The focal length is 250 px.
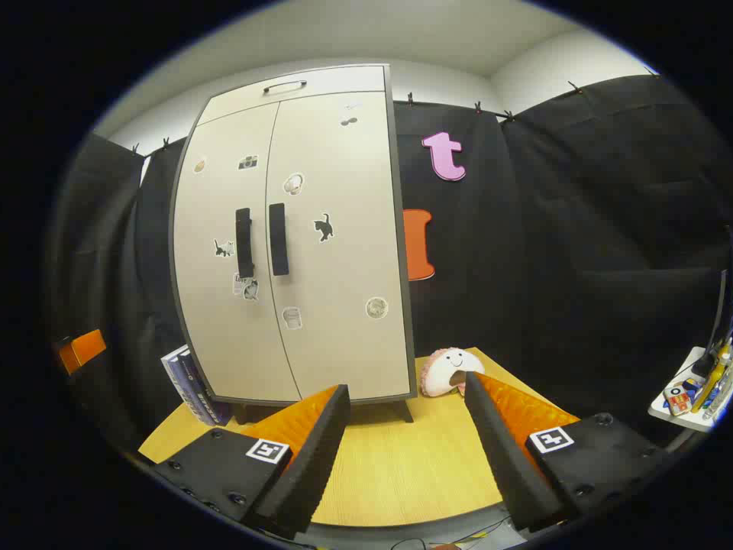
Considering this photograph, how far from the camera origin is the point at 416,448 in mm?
456

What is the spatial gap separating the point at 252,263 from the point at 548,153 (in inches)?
50.29

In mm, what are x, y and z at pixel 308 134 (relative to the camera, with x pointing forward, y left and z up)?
(450, 142, 351)

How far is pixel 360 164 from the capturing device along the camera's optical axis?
0.458 metres

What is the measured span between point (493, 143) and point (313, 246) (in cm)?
113.8

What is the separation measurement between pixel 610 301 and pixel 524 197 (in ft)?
2.320

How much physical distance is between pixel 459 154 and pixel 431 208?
1.172 feet

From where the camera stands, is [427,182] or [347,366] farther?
[427,182]

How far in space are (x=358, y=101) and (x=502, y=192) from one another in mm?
878

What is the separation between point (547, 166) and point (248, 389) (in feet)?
4.867

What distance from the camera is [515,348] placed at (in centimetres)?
107.1

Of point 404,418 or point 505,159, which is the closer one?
point 404,418

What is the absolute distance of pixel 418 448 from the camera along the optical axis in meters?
0.455

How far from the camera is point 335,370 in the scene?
1.642ft

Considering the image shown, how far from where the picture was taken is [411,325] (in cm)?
49.1

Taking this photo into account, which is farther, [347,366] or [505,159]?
[505,159]

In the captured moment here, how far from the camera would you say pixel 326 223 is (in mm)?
468

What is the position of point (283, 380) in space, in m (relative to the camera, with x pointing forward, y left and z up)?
(0.500, 0.202, -0.274)

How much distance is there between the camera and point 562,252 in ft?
2.689

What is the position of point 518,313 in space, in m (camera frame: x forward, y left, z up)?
(1.050, -0.760, -0.222)

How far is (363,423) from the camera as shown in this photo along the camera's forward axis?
0.586 meters
